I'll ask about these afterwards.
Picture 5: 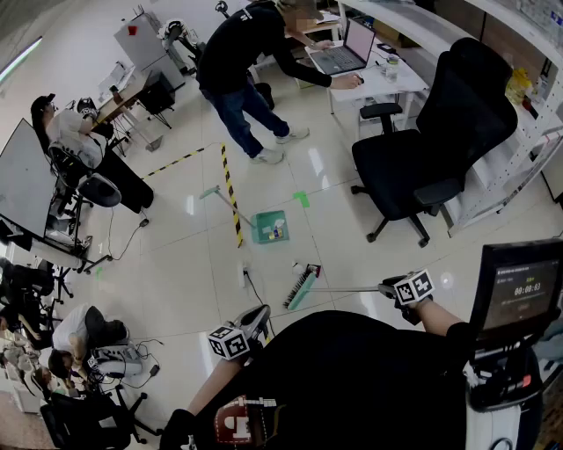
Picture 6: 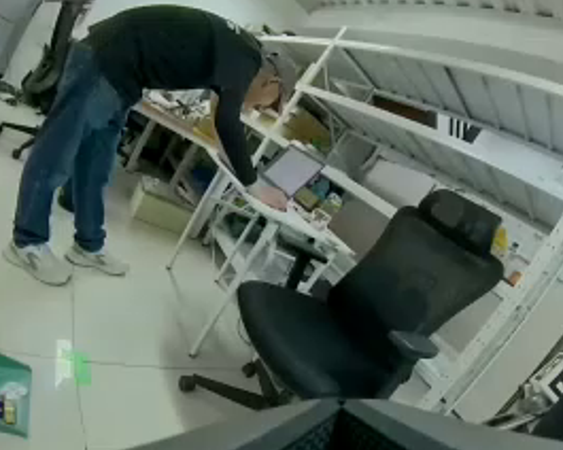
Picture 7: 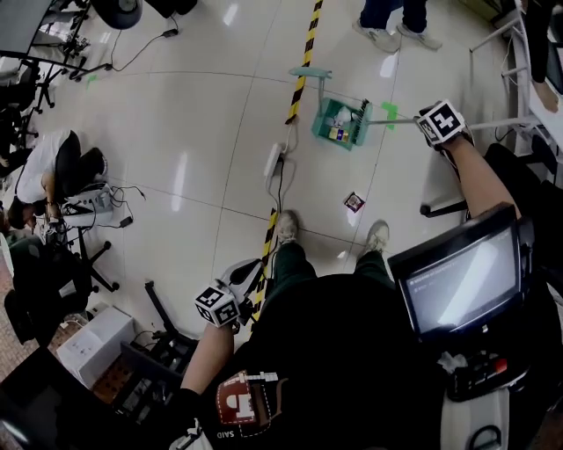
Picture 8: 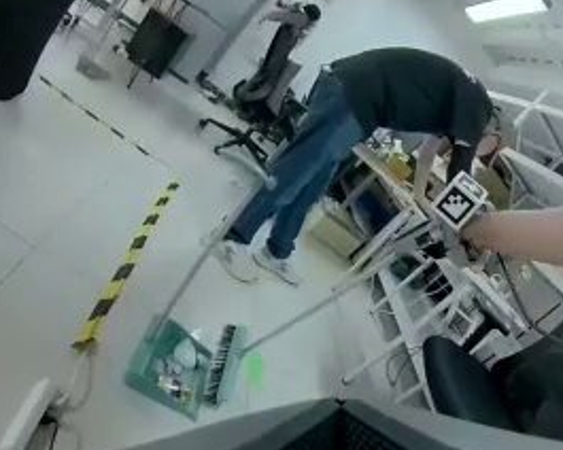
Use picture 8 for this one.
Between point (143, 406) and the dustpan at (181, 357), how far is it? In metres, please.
Around 0.19 m.

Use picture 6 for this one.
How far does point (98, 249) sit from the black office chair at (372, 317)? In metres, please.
Around 1.28 m.

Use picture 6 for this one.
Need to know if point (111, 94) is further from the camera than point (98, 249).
No.

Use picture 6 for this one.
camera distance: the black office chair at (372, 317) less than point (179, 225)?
Yes.

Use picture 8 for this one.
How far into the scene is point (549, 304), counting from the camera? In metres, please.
Around 2.09 m.

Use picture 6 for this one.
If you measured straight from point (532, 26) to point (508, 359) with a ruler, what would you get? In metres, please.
Around 2.57 m.

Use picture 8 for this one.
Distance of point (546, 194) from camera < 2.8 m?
Yes.

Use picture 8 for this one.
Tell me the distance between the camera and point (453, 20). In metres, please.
Around 3.20 m.

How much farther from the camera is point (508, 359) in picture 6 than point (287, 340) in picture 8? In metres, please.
0.63 m.

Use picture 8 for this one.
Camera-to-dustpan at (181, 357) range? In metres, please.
Around 0.92 m.

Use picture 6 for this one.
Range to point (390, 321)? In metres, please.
Around 1.10 m.

